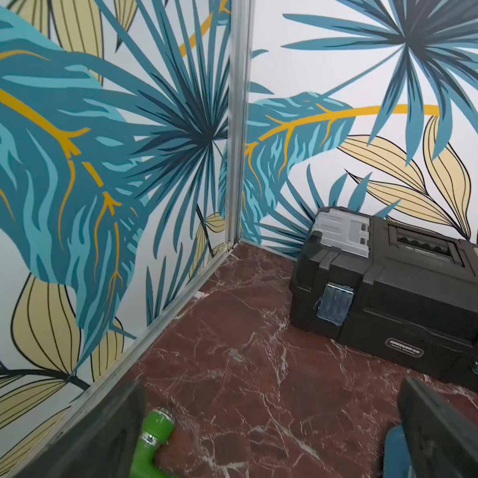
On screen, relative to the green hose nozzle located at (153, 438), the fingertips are higher.
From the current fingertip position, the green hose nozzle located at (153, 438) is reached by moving 0.147 metres to the left, 0.273 metres down and 0.131 metres forward.
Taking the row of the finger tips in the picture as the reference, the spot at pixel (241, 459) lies below it.
